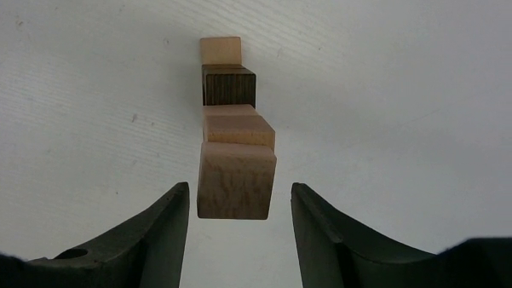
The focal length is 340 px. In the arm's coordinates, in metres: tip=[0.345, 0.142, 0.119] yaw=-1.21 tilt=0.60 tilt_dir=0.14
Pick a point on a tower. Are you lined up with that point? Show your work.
Tower: pixel (237, 179)
Spot straight below the gripper: (243, 181)
Offset right in the picture ≈ -0.005 m
Offset up in the picture ≈ 0.007 m
Picture right, in the arm's axes = (cos(yaw), sin(yaw)) = (cos(-1.21), sin(-1.21)) = (0.353, -0.936)
Picture up, in the arm's axes = (-sin(yaw), cos(yaw)) = (0.936, 0.353)
Move = offset right × picture right + offset up × picture up = -0.005 × (0.353, -0.936) + 0.007 × (0.936, 0.353) = (0.005, 0.007) m
Goal = tip + move = (0.345, 0.142) + (0.005, 0.007) = (0.350, 0.149) m
Length of the move = √(0.005² + 0.007²) = 0.009 m
Lined up (within 0.02 m)? 0.009 < 0.02, so yes
